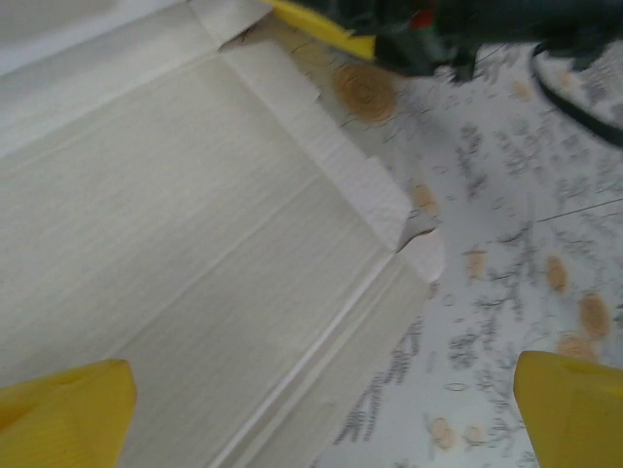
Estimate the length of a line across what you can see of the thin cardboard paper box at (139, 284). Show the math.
Real span ≈ 14.0 cm
Edge pixels: (35, 376), (303, 141)
Apparent span = √((303 - 35)² + (376 - 141)²) = 356 px
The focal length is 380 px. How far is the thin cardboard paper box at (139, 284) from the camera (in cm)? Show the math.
Distance = focal length · real span / apparent span = 380 · 14.0 / 356 = 14.9 cm
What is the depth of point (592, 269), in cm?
25.1
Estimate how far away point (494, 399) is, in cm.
19.1
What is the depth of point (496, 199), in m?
0.231
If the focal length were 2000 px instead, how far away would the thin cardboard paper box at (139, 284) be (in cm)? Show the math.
Distance = focal length · real span / apparent span = 2000 · 14.0 / 356 = 78.7 cm
